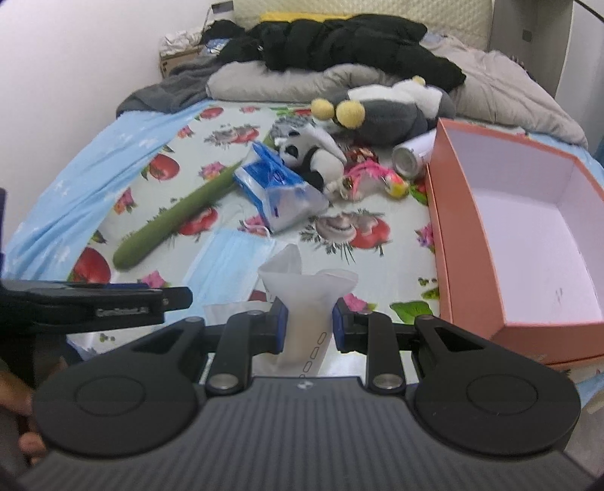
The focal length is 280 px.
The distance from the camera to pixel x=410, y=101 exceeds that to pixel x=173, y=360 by 413 millimeters.
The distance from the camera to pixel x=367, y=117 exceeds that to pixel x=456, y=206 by 152 millimeters.
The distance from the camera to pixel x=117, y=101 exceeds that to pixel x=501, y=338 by 1093 millimeters.
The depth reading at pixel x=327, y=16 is 1427 millimeters.
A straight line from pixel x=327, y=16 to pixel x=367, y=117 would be 1592 millimeters long.
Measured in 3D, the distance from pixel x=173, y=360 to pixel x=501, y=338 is 205 millimeters.
